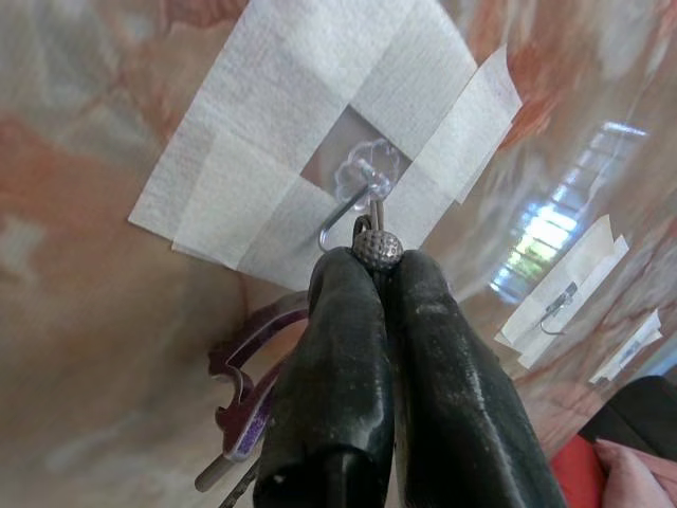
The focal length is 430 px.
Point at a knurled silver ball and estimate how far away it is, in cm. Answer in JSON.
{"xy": [377, 248], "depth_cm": 11.3}
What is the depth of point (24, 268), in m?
0.090
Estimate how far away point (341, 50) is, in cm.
9.8
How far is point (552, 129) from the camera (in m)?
0.160
